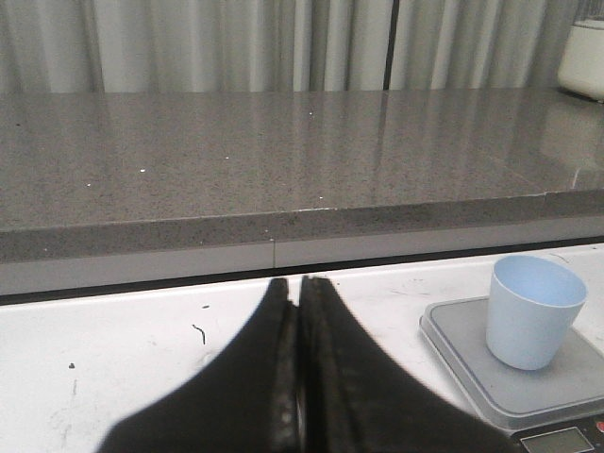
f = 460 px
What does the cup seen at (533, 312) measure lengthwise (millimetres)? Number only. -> 102
